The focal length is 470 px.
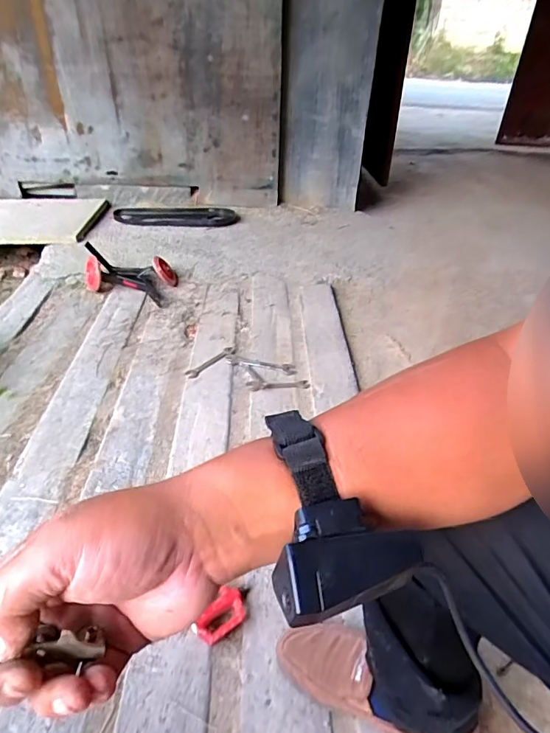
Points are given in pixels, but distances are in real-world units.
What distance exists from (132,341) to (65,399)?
0.907ft

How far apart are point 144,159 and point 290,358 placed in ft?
4.366

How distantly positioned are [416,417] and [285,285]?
1.342 m

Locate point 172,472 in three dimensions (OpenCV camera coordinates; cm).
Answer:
(-19.6, 20.3, 89.2)

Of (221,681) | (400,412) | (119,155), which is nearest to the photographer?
(400,412)

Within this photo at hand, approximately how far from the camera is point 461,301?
1.567 m

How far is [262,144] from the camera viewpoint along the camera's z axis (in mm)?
1849

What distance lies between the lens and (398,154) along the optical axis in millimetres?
2649

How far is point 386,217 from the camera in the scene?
83.92 inches

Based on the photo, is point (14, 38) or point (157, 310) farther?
point (14, 38)

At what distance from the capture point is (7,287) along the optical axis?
5.440ft

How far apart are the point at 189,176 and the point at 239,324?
3.584 ft

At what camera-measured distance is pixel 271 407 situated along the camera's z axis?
1064mm

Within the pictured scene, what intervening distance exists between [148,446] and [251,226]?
1.271 metres

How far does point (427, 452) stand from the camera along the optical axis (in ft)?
0.828

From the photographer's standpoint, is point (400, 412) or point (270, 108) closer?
point (400, 412)

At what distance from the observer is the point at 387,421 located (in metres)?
0.260

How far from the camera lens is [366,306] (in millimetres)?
1485

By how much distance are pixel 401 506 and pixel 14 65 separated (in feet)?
7.098

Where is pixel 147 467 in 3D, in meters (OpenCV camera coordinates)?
(-0.249, 0.197, 0.905)

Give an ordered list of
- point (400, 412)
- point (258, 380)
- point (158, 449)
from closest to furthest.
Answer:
point (400, 412) < point (158, 449) < point (258, 380)

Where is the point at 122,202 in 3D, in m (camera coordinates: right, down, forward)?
(-0.687, -0.740, 2.101)
